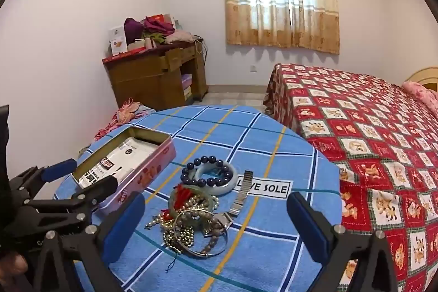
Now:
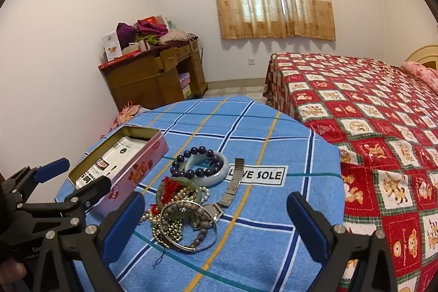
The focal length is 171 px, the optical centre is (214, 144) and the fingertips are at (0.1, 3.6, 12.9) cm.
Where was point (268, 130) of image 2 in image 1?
[275, 145]
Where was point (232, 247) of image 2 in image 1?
[242, 254]
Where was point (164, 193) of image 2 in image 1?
[176, 200]
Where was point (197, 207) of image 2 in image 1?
[211, 216]
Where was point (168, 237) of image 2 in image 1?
[181, 243]
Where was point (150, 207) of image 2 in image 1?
[160, 213]
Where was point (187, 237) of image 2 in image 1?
[199, 243]
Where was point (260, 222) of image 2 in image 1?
[267, 232]
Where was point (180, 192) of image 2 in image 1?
[191, 200]
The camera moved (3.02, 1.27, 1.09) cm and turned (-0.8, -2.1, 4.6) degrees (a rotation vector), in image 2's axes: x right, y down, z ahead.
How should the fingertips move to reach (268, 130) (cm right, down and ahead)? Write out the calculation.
Same point in image 1: (275, 145)
Lens distortion: small
Without the rotation = (275, 145) rotated by (0.8, 2.1, -4.6) degrees = (282, 137)
Disparity in x = 282 - 268 = 14 px
Pixels from centre = 282 - 214 = 68 px
Depth = (focal length * move right - pixels from centre * move ahead) / disparity = (171 * 3.02 - 68 * 1.09) / 14 = (516.42 - 74.12) / 14 = 442.3 / 14 = 31.6 cm
Right of the camera ≈ 10.5 cm
Down from the camera ≈ -2.6 cm
Offset = (right, down, depth) - fingertips = (10.5, -2.6, 31.6) - (0.1, 3.6, 12.9) = (10.4, -6.2, 18.7) cm
Between the fingers? no
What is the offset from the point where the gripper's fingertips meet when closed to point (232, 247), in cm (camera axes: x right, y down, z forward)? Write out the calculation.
Same point in image 1: (242, 254)
Lens distortion: too large to triangulate
Depth ≈ 16.2 cm
Right of the camera ≈ 2.0 cm
Down from the camera ≈ 11.3 cm
Offset = (right, down, depth) - fingertips = (2.0, 11.3, 16.2) - (0.1, 3.6, 12.9) = (1.9, 7.7, 3.3) cm
Between the fingers? no
